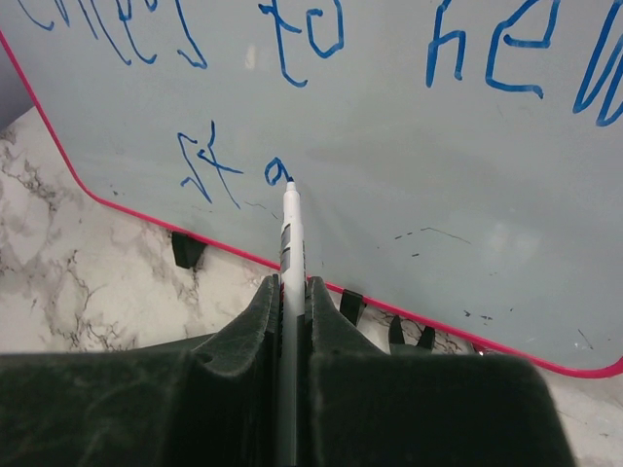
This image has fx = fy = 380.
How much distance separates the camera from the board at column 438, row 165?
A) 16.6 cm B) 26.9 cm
A

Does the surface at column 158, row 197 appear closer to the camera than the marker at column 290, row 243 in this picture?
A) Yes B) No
B

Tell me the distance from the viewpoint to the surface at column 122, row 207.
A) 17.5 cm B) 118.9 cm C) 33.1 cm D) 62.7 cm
C

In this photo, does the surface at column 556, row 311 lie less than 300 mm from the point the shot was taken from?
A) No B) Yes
B

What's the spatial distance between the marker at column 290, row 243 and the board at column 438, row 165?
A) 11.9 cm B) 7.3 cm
B

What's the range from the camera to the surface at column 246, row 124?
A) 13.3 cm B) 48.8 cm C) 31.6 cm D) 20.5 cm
D

